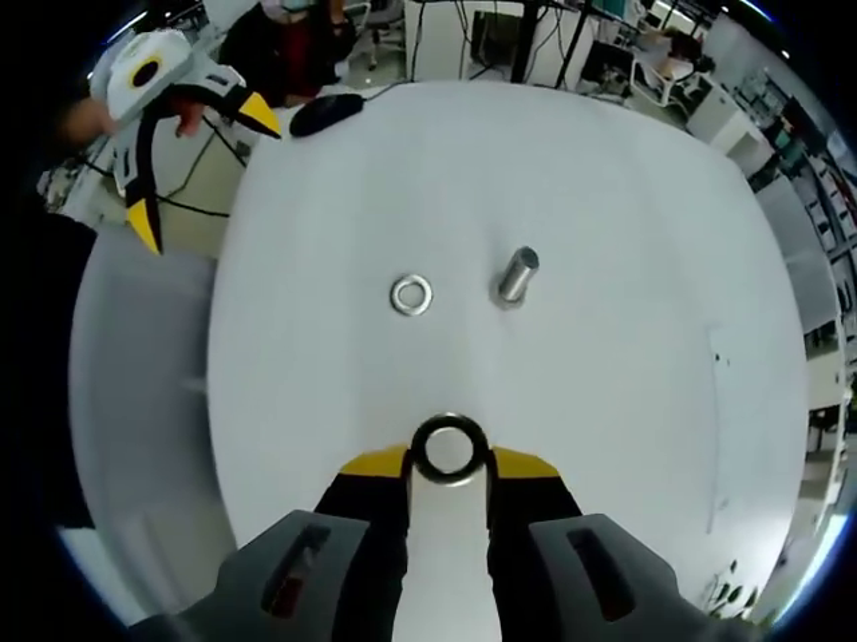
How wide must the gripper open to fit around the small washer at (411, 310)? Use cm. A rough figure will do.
3 cm
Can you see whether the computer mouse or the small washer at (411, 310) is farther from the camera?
the computer mouse
